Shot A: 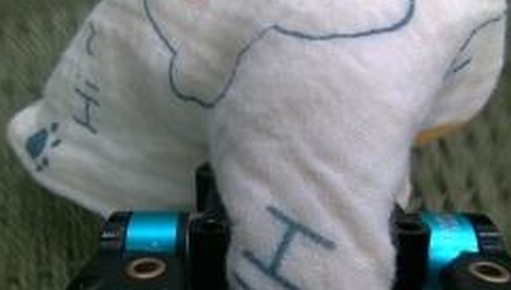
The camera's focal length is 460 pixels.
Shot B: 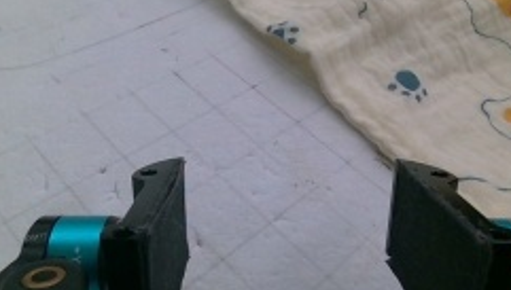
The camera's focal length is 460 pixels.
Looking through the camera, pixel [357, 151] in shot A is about 3 inches away.
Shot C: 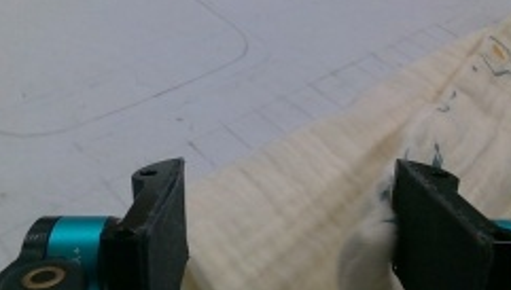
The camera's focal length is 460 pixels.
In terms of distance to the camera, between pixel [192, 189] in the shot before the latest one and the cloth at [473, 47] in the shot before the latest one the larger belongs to the cloth at [473, 47] in the shot before the latest one.
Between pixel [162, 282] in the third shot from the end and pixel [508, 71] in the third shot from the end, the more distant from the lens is pixel [508, 71] in the third shot from the end.
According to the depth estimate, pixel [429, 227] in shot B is 3 inches from the camera.
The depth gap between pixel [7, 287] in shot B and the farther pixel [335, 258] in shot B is 3 inches.
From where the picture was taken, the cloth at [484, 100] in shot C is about 9 inches away.
